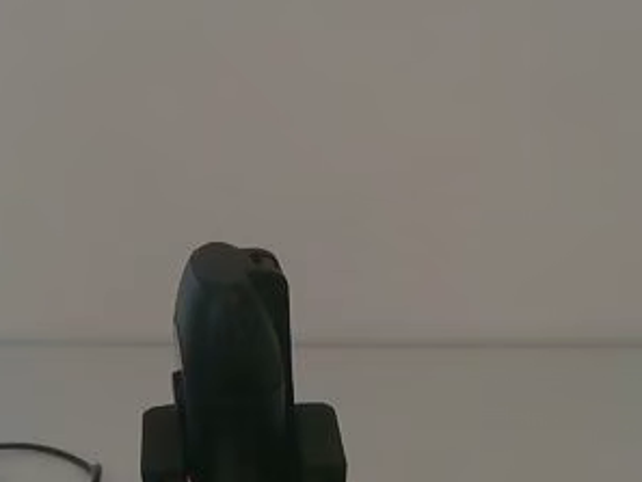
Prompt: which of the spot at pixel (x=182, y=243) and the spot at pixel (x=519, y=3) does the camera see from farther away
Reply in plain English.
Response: Of the spot at pixel (x=182, y=243) and the spot at pixel (x=519, y=3), the camera is farther from the spot at pixel (x=182, y=243).

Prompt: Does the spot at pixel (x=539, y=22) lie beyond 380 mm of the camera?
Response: Yes.

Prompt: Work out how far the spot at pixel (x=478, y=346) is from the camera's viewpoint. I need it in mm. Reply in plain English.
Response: Along the camera's viewing axis, the spot at pixel (x=478, y=346) is 647 mm out.

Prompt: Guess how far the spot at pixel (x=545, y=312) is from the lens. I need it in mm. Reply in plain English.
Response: The distance between the lens and the spot at pixel (x=545, y=312) is 656 mm.

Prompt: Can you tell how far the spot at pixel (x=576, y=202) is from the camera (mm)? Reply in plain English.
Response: The range from the camera to the spot at pixel (x=576, y=202) is 614 mm.

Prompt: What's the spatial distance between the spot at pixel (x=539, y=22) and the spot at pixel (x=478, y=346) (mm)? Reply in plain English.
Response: From the spot at pixel (x=539, y=22) to the spot at pixel (x=478, y=346) it is 232 mm.

